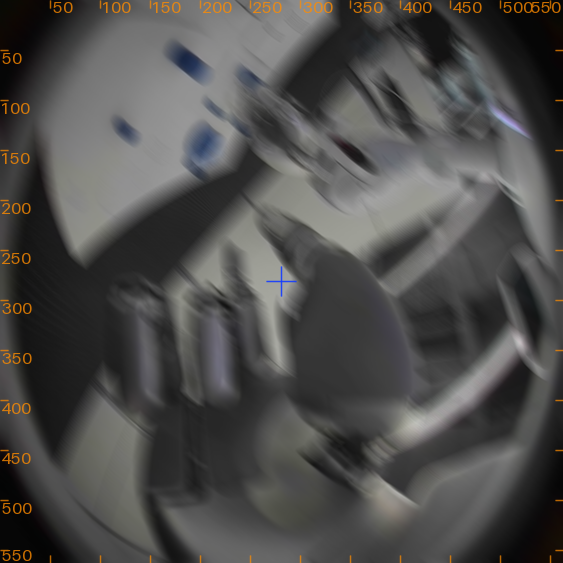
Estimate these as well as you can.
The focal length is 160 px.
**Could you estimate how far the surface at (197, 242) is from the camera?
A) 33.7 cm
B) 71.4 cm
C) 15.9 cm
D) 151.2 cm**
B)

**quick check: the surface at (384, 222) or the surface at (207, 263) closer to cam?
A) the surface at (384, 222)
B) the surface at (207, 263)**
B)

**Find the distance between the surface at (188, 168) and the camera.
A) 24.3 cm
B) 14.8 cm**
A)

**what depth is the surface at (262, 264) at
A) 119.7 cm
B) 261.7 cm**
A)

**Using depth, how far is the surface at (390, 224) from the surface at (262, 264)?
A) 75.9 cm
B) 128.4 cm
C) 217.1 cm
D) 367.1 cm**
B)

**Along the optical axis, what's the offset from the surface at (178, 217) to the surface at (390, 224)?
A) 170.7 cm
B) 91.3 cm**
B)

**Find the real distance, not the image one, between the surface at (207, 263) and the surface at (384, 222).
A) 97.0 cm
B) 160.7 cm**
B)

